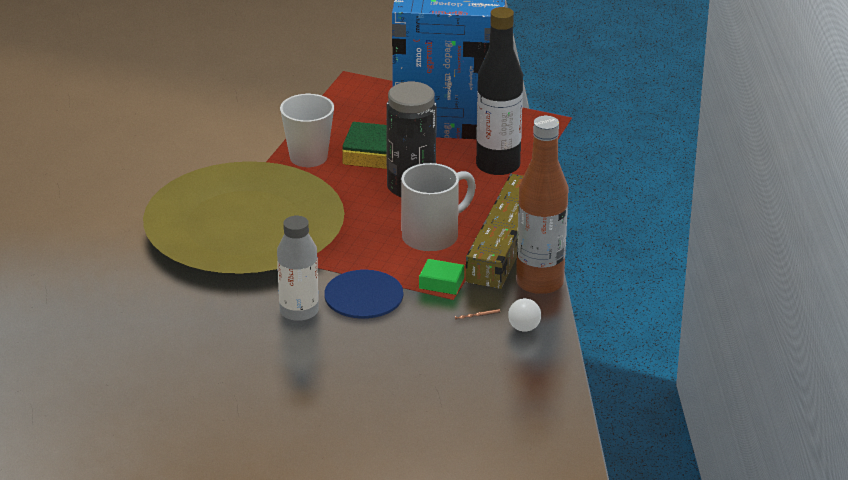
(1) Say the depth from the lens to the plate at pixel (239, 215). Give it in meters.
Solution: 2.87 metres.
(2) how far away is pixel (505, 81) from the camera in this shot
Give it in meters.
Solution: 2.88 metres.
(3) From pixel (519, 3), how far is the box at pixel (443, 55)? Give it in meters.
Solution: 2.34 metres.
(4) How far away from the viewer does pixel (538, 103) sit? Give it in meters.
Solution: 4.89 metres.
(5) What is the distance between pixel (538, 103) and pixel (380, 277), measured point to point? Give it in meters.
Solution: 2.18 metres.
